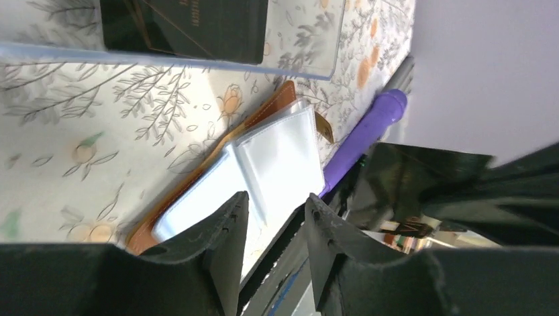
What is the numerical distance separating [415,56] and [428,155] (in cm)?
51.8

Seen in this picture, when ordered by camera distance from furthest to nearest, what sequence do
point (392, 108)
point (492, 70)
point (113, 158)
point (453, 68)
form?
point (453, 68)
point (492, 70)
point (392, 108)
point (113, 158)

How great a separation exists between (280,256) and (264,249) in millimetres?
38

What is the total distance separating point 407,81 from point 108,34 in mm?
587

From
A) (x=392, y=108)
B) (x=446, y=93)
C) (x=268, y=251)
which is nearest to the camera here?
(x=268, y=251)

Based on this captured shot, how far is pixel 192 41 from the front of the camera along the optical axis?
0.410ft

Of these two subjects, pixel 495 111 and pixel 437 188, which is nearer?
pixel 437 188

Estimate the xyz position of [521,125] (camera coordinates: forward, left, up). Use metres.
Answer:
(0.550, -0.465, 0.062)

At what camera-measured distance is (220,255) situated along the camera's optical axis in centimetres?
7.7

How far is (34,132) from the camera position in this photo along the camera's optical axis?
10.5 cm

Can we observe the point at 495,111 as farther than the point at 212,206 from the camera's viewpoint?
Yes

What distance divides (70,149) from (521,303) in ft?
0.465

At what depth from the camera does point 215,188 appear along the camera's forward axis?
18.2cm

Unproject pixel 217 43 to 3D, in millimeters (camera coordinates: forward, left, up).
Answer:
(137, 30, 54)

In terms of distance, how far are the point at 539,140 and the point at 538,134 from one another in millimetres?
15

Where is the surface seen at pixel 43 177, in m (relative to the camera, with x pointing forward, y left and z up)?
(0.111, 0.092, -0.008)

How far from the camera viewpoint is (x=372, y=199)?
0.164 m

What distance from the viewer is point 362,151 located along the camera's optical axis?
1.273 ft

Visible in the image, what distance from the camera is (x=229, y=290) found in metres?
0.091

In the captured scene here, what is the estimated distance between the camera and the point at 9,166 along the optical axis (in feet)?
0.334

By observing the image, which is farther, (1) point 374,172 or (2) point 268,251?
(2) point 268,251

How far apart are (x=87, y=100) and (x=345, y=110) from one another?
288 millimetres

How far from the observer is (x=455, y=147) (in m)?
0.658
